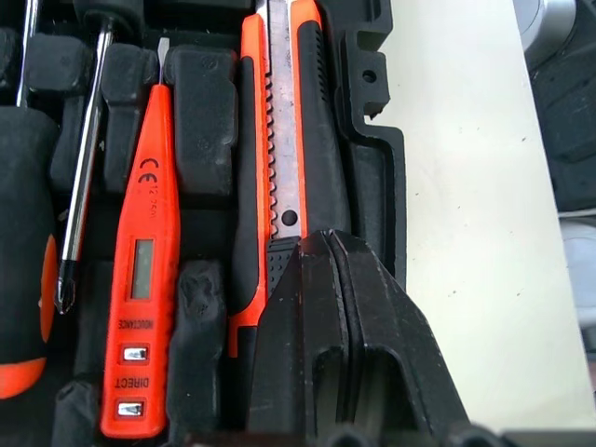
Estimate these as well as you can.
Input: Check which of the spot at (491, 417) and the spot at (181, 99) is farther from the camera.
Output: the spot at (491, 417)
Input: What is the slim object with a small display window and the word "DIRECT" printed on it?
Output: A voltage tester screwdriver.
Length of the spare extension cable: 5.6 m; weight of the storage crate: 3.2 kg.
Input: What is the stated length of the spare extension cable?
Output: The stated length of the spare extension cable is 5.6 m.
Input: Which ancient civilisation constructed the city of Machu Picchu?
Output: Machu Picchu was constructed by the Inca civilisation.
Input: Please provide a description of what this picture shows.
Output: The picture shows a black gripper above a black moulded tool case that holds several black and orange hand tools, resting beside a pale surface.
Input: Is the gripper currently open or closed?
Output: The gripper is closed.
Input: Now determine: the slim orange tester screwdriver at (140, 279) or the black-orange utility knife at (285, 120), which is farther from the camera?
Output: the black-orange utility knife
